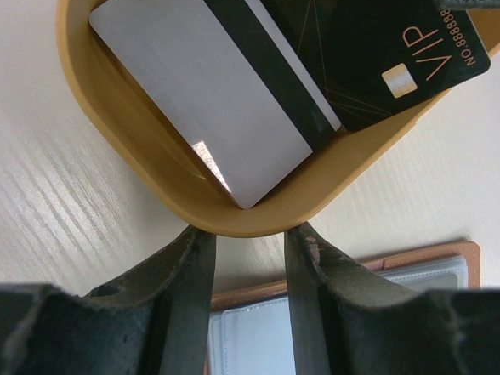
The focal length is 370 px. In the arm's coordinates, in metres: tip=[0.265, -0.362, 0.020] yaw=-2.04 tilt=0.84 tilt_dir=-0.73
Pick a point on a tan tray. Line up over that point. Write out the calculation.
Tan tray: pixel (124, 115)
Where the gripper would land: (249, 218)
Gap right in the image ≈ -0.045 m
Gap up in the image ≈ 0.040 m
Image right, in the arm's axes = (cos(yaw), sin(yaw)) = (cos(-2.04), sin(-2.04)) = (-0.452, -0.892)
Image up, in the arm's axes = (-sin(yaw), cos(yaw)) = (0.892, -0.452)
Move = gap right × image right + gap up × image up = -0.045 × (-0.452, -0.892) + 0.040 × (0.892, -0.452) = (0.056, 0.022) m
New position = tip + move = (0.265, -0.362) + (0.056, 0.022) = (0.321, -0.340) m
Distance to move = √(0.056² + 0.022²) = 0.060 m
Lined up before the move (within 0.02 m)? 0.060 ≥ 0.02, so no
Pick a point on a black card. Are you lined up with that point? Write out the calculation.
Black card: pixel (387, 49)
Where the gripper would land: (249, 218)
Gap right in the image ≈ 0.043 m
Gap up in the image ≈ 0.062 m
Image right, in the arm's axes = (cos(yaw), sin(yaw)) = (cos(-2.04), sin(-2.04)) = (-0.452, -0.892)
Image up, in the arm's axes = (-sin(yaw), cos(yaw)) = (0.892, -0.452)
Move = gap right × image right + gap up × image up = 0.043 × (-0.452, -0.892) + 0.062 × (0.892, -0.452) = (0.036, -0.066) m
New position = tip + move = (0.265, -0.362) + (0.036, -0.066) = (0.301, -0.428) m
Distance to move = √(0.036² + (-0.066)²) = 0.075 m
Lined up (within 0.02 m)? 0.075 ≥ 0.02, so no
